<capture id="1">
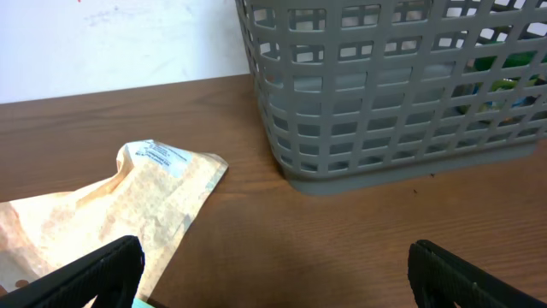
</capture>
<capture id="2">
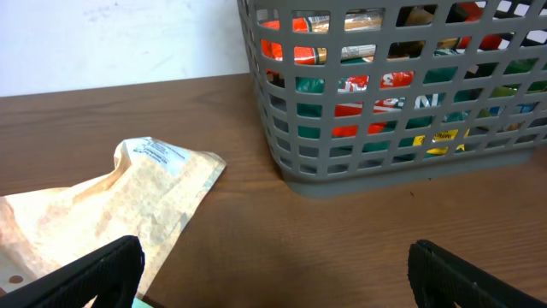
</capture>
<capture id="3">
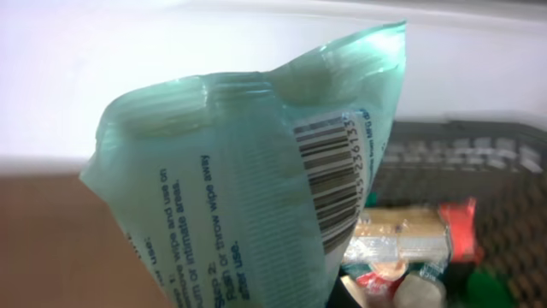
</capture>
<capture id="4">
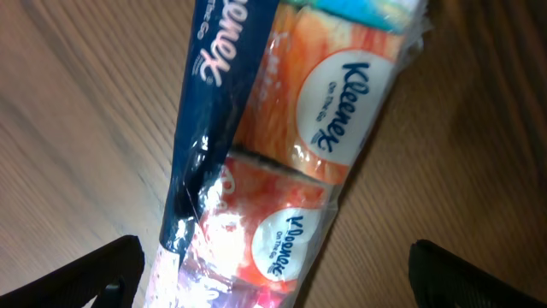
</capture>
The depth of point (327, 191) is 10.7 centimetres.
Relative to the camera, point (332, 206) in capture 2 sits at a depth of 30.2 centimetres.
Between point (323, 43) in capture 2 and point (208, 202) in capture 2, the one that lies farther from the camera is point (208, 202) in capture 2.
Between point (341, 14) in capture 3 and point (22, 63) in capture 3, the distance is 45.9 centimetres.
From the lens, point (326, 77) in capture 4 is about 9.3 centimetres away.
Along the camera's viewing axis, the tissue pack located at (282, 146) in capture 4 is 10.2 centimetres out.
